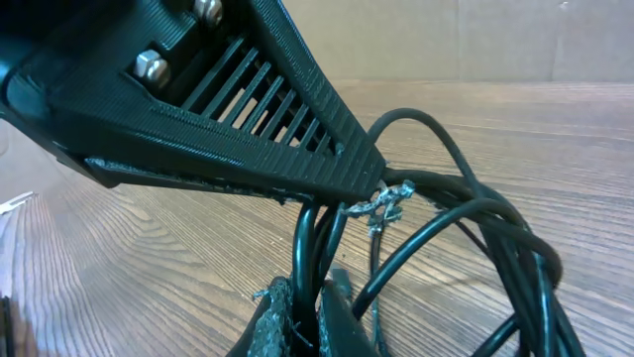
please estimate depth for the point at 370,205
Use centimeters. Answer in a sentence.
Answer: I'd say 8.7 centimetres.
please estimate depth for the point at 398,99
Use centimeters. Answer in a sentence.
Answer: I'd say 61.2 centimetres.
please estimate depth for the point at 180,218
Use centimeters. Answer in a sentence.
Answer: I'd say 49.2 centimetres.
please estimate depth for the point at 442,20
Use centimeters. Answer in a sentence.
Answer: I'd say 57.0 centimetres.
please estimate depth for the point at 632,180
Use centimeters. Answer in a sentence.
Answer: I'd say 31.3 centimetres.
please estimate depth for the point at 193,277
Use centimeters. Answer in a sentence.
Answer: I'd say 38.1 centimetres.
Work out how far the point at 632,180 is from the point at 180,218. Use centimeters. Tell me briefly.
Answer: Close to 55.0 centimetres.
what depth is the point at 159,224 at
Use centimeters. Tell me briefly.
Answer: 49.6 centimetres, roughly.
